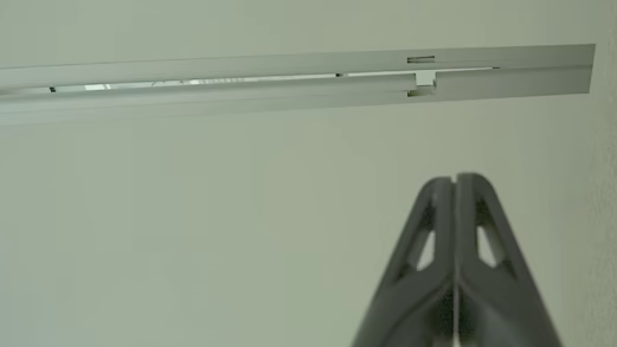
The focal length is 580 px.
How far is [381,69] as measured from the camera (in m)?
0.74

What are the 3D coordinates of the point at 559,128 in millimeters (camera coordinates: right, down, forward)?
(342, -61, 752)

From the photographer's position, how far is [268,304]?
38.47 inches

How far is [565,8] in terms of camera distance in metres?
0.66

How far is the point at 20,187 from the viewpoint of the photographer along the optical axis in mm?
886

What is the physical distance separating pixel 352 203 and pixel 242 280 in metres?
0.23

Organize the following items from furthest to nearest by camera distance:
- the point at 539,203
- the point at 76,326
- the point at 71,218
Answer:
1. the point at 76,326
2. the point at 71,218
3. the point at 539,203

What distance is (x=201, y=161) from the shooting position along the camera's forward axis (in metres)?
0.84

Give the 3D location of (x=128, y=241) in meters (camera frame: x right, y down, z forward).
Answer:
(-0.257, 0.097, 0.922)

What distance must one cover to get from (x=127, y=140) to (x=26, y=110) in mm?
120

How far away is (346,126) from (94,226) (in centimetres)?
39.8

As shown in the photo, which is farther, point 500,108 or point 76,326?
point 76,326

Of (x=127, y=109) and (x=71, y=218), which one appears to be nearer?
(x=127, y=109)

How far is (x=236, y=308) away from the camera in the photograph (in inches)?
38.85

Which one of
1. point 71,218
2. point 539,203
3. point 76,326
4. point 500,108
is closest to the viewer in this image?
point 500,108

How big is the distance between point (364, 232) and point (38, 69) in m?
0.48

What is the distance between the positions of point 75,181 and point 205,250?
0.656 ft

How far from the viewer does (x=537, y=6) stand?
666 millimetres

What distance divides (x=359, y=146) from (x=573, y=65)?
0.31 meters

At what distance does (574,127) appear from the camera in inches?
29.10

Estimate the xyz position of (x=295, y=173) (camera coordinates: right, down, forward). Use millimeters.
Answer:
(-17, 0, 836)

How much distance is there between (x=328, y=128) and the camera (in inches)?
31.18

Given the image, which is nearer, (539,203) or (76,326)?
(539,203)
